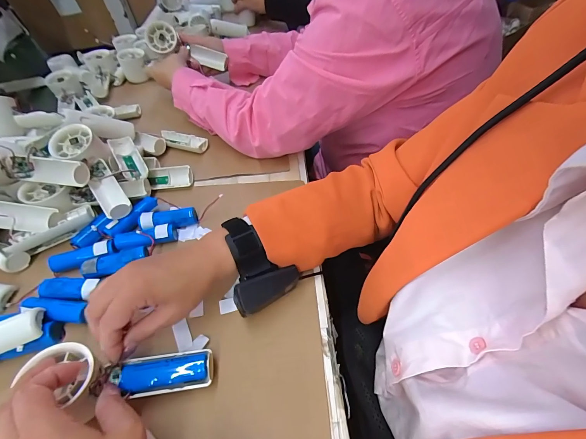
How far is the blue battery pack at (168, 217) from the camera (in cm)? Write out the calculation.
Endpoints: (138, 223), (197, 215)
Real size ≈ 8.1 cm
Size in pixels = √((197 − 138)² + (223 − 215)²) = 60 px
Focal length ≈ 290 px
Depth = focal length × real size / size in pixels = 290 × 8.1 / 60 = 39.1 cm
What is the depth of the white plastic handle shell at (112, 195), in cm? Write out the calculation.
Endpoints: (94, 178), (118, 219)
Real size ≈ 6.4 cm
Size in pixels = √((118 − 94)² + (219 − 178)²) = 48 px
Depth = focal length × real size / size in pixels = 290 × 6.4 / 48 = 38.7 cm
